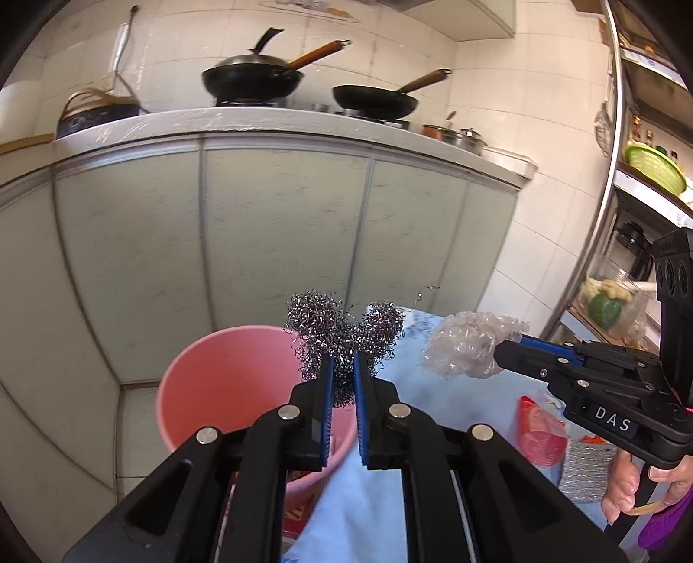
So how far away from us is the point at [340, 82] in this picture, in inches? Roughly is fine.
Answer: Approximately 36 in.
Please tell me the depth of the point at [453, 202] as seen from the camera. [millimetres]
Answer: Approximately 793 mm.
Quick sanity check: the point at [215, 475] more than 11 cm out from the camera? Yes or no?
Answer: No.
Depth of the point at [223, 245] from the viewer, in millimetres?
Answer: Approximately 561 mm.
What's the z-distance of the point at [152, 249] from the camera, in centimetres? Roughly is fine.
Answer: Approximately 48 cm.
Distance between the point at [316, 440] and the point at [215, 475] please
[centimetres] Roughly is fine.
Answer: Approximately 3 cm.
